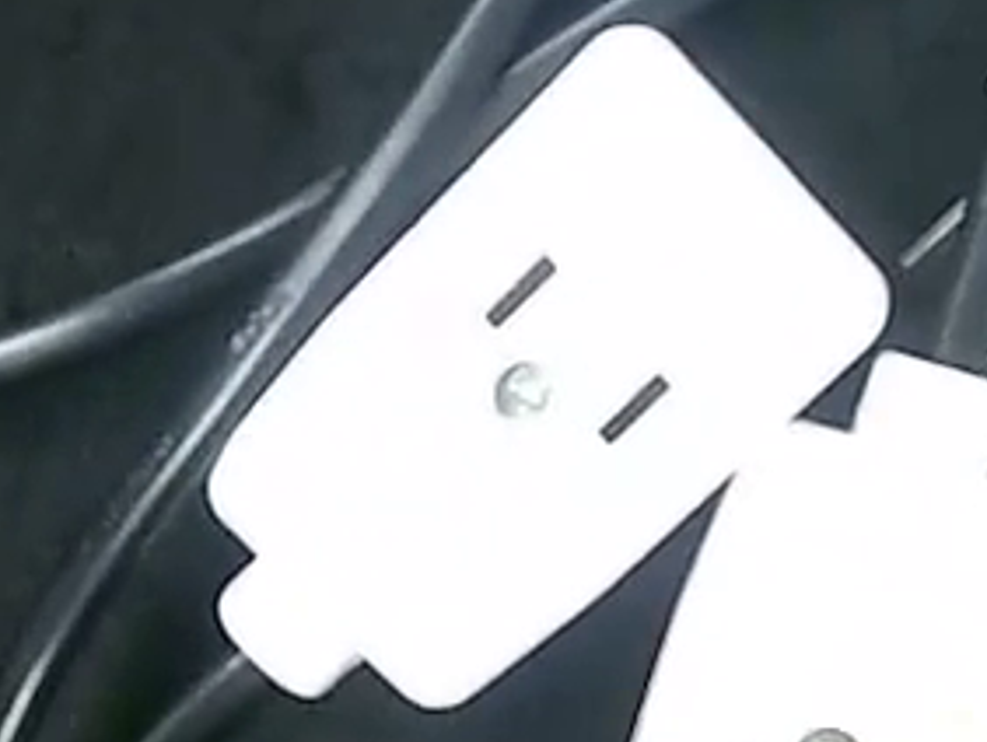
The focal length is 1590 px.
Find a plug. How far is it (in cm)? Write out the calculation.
Pixel: (624, 295)
Opposite edges: (242, 649), (772, 155)
Size in pixels = sqrt((772 - 242)^2 + (649 - 155)^2) = 725 px
Real size ≈ 5.7 cm
Distance = focal length * real size / size in pixels = 1590 * 5.7 / 725 = 12.5 cm
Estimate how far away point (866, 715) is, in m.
0.128
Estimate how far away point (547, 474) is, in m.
0.121
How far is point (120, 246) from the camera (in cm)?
13.6
